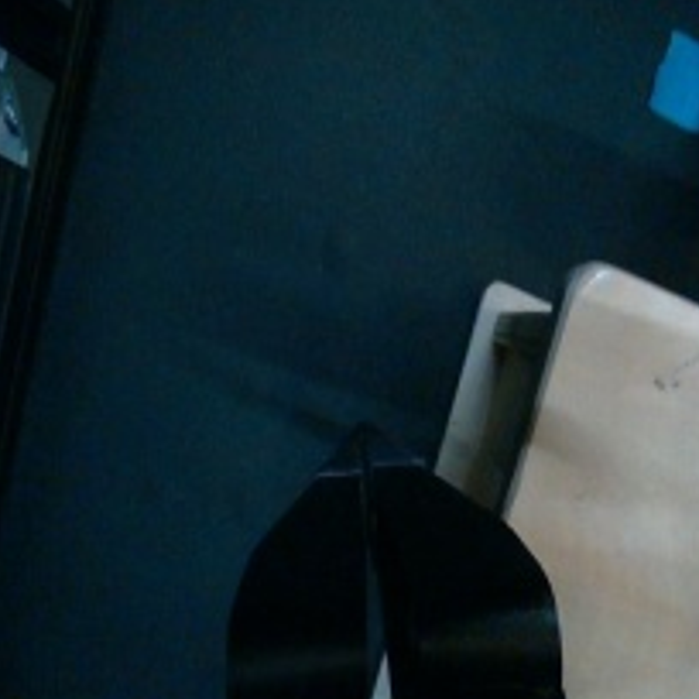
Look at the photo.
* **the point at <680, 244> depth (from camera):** 21 cm.
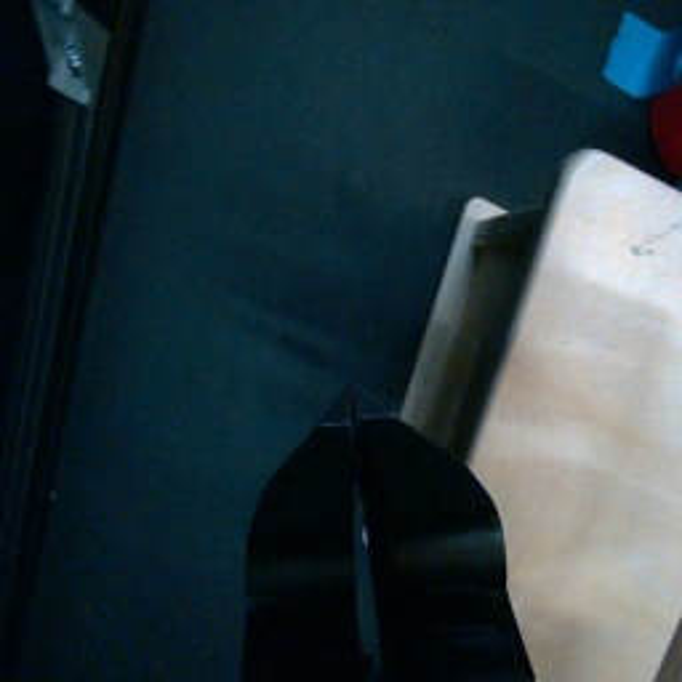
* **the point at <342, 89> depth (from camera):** 21 cm.
